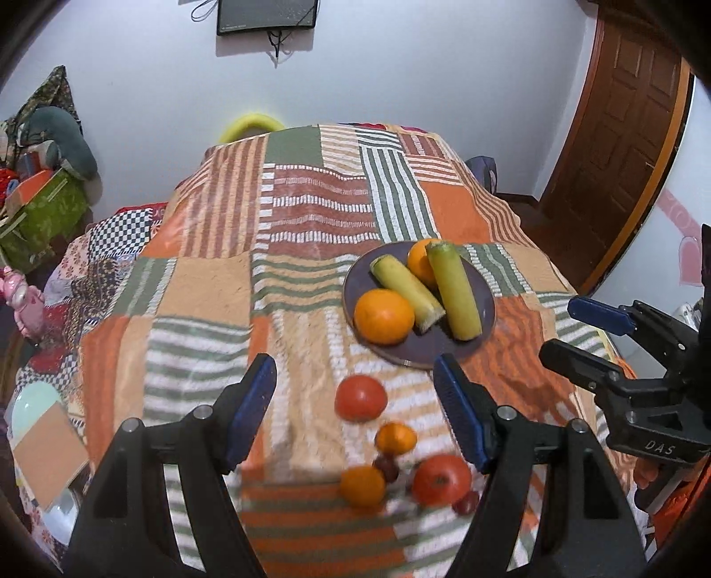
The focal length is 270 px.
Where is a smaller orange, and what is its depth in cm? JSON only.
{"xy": [383, 315], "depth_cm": 26.5}
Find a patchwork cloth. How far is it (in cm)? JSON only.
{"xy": [250, 255], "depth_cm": 35.6}
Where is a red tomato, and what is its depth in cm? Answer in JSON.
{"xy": [361, 398], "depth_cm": 21.5}
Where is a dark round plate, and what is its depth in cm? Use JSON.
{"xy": [418, 352], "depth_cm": 28.1}
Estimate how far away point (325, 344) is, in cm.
27.7
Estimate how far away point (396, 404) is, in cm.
24.2
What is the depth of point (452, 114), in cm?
122.0
